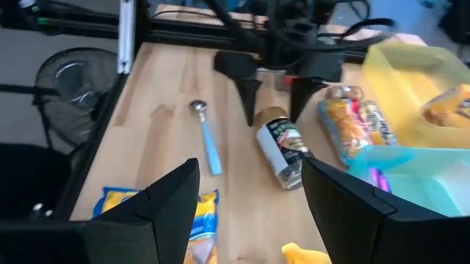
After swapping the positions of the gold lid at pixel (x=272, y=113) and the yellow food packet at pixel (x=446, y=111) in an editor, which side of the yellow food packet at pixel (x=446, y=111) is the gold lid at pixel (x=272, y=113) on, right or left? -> right
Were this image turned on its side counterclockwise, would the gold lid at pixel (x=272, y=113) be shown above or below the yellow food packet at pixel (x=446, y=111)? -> below
